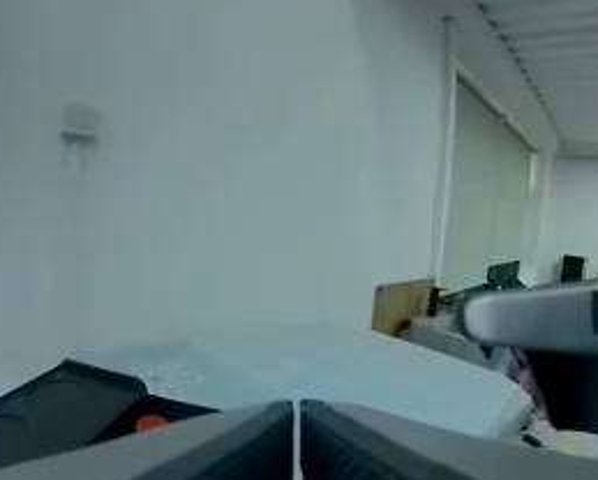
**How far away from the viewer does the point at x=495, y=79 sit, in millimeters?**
2579

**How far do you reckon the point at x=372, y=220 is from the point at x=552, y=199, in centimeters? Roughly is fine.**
425

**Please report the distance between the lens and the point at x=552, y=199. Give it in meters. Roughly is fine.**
4.28

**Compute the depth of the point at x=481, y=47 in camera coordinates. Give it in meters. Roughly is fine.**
2.22

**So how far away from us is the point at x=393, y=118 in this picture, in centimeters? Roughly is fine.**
161

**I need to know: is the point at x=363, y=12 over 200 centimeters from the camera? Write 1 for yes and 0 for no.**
0

